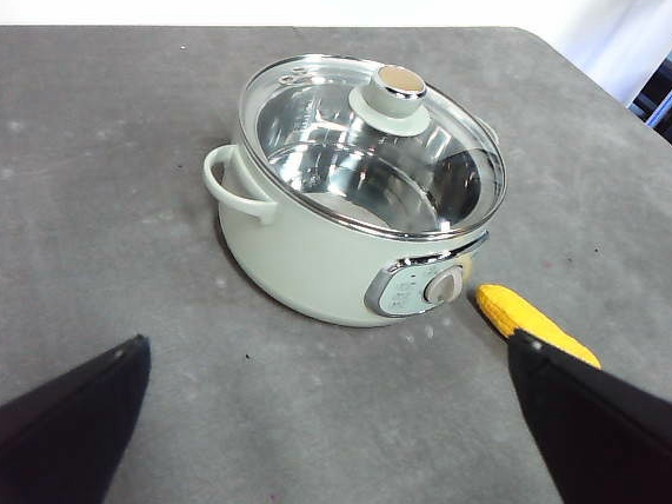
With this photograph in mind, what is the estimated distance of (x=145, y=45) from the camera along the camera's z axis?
70.2cm

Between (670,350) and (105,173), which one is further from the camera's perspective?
(670,350)

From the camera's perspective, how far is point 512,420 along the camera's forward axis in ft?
1.557

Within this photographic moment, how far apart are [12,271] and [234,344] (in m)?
0.190

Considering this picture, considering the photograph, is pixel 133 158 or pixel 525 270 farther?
pixel 525 270

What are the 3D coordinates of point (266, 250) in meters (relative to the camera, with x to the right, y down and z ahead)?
(-0.056, -0.001, 0.432)

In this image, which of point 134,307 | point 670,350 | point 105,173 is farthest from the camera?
point 670,350

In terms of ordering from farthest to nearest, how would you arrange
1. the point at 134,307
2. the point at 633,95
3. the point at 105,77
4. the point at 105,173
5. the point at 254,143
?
1. the point at 633,95
2. the point at 105,77
3. the point at 105,173
4. the point at 134,307
5. the point at 254,143

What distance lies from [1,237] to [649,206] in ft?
2.624

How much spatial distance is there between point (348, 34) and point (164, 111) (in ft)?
1.297

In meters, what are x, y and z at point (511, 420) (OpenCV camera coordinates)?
(0.153, 0.148, 0.474)

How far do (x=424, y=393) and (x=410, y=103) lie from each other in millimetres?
246

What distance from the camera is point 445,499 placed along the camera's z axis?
1.352 ft

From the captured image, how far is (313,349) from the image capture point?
1.532ft

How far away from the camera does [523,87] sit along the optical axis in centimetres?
92.7

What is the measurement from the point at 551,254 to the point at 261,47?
49.4 cm

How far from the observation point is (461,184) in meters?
0.518

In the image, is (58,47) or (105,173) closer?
(105,173)

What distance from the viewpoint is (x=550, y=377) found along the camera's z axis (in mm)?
113

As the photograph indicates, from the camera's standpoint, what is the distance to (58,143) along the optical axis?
545 mm

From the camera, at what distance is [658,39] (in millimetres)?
1468

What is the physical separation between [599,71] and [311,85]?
1244 millimetres

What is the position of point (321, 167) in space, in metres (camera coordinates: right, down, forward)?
(-0.015, -0.089, 0.561)
